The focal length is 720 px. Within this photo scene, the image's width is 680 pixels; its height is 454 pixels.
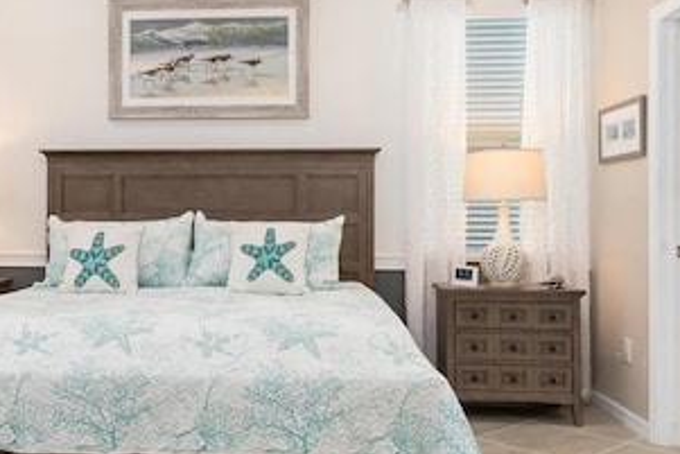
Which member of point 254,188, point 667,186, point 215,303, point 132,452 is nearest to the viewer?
point 132,452

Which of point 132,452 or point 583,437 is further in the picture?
point 583,437

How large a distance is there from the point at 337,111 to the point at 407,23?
2.22ft

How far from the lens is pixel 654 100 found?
3659 mm

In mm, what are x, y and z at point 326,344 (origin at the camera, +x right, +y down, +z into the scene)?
(-53, 394, 2428)

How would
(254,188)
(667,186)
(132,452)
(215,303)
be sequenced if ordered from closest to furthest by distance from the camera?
1. (132,452)
2. (215,303)
3. (667,186)
4. (254,188)

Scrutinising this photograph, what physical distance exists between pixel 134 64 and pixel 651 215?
3.08 m

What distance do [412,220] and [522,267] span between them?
0.69 m

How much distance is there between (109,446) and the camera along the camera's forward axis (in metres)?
2.27

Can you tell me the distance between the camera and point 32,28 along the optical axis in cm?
445

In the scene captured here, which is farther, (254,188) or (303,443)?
(254,188)

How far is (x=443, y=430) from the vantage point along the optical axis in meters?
2.28

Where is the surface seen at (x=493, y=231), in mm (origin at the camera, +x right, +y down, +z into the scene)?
(927, 25, 4548)

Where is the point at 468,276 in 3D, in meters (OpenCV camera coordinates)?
(0.71, 0.28, 4.19)

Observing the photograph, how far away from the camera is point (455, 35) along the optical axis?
4422 mm

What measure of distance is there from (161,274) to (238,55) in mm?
1540

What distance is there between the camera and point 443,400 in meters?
2.30

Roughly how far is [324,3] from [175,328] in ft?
8.89

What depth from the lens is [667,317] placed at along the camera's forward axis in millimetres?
3659

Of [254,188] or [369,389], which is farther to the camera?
[254,188]

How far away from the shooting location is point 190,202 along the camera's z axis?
432 centimetres

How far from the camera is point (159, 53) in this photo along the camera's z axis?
4.45 metres

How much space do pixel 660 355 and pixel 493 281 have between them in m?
0.91
